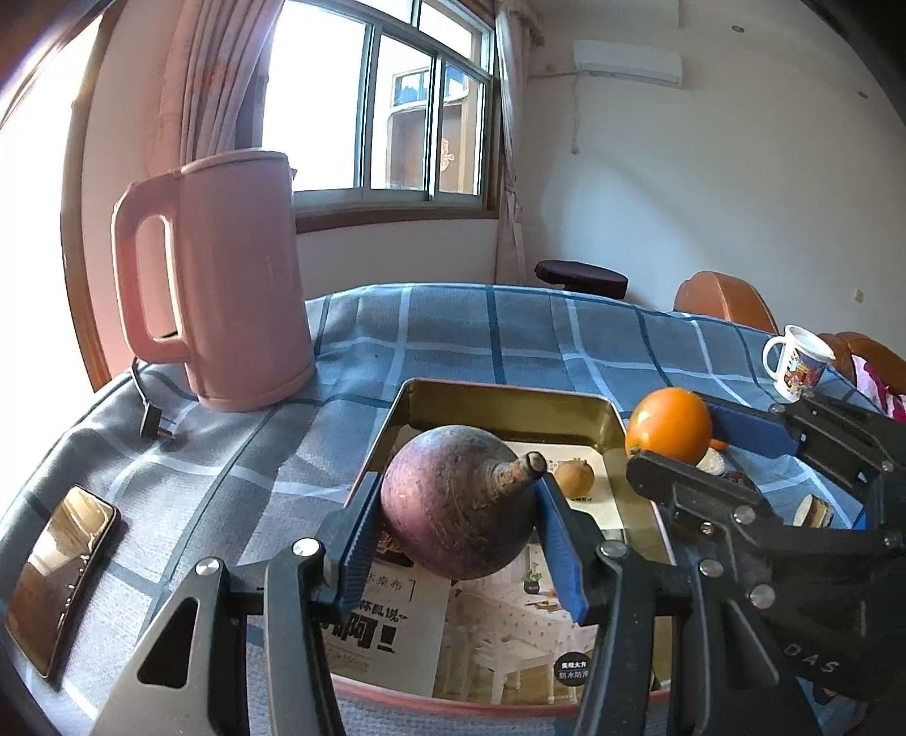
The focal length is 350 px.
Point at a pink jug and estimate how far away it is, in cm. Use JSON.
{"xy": [243, 338], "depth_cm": 25.6}
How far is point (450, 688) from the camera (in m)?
0.11
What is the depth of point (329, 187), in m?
1.15
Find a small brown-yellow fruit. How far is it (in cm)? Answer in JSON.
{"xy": [573, 476], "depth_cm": 20.0}
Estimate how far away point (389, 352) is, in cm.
36.1
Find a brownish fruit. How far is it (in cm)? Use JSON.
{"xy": [457, 494], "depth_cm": 8.9}
